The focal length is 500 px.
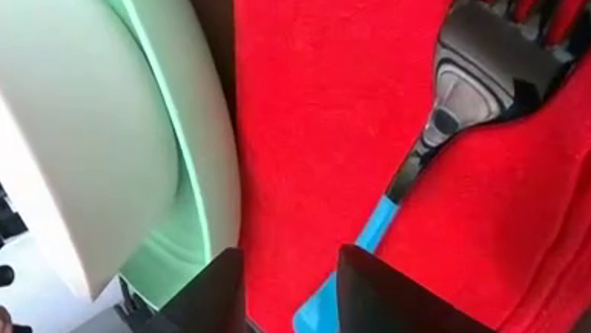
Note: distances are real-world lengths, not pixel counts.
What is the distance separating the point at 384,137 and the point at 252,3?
0.05 meters

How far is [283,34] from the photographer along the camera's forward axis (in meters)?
0.14

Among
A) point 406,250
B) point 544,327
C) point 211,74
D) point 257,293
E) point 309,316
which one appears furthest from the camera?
point 257,293

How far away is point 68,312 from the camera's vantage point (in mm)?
3578

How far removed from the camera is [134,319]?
16.01 inches

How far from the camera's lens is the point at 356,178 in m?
0.14

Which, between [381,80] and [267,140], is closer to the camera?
[381,80]

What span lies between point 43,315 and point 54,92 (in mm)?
3871

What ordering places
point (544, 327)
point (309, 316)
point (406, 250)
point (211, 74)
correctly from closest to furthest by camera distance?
point (544, 327) → point (406, 250) → point (211, 74) → point (309, 316)

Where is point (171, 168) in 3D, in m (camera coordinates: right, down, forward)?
(-0.057, 0.001, 0.221)

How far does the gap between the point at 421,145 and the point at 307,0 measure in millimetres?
46

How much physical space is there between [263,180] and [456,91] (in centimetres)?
9.0

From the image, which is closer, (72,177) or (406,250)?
(406,250)

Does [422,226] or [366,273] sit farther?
[422,226]

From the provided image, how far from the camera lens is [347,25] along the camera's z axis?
0.12m

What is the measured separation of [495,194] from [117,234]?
0.470ft

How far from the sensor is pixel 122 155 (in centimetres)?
18.9

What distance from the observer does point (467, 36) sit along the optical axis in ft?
0.33

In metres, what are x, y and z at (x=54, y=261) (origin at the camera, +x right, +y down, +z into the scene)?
(-0.138, 0.055, 0.270)

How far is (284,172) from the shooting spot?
170 millimetres

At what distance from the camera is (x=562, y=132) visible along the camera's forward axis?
0.09 metres

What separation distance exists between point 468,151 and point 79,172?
129 millimetres

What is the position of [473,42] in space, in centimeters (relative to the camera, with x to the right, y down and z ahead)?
(3.4, -2.4, 10.0)
